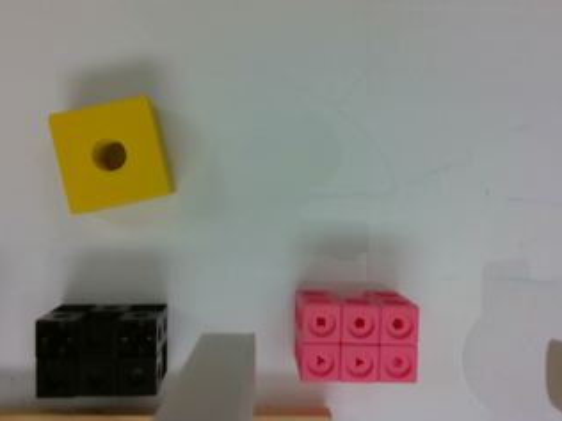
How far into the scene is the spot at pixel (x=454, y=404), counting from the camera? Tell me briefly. 318 mm, roughly.
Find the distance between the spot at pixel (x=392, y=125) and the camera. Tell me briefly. It's roughly 310 mm from the lens.
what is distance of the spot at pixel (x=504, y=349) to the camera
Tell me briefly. Depth: 319 mm.
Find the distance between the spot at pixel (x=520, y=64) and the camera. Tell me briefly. It's about 314 mm away.
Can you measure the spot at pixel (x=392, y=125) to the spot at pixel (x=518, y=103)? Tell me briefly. Estimated: 74 mm.
